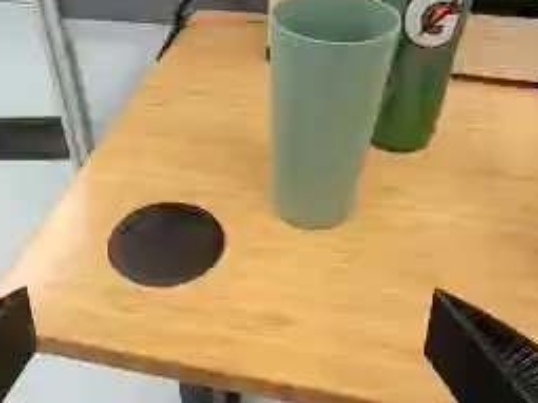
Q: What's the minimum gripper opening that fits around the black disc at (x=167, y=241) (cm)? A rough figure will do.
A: That'd be about 9 cm.
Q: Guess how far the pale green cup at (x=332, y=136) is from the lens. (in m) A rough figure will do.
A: It's roughly 0.35 m from the lens.
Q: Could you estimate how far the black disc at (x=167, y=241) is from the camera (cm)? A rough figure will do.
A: Depth: 40 cm.
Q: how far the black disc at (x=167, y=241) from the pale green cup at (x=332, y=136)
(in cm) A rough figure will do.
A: roughly 16 cm
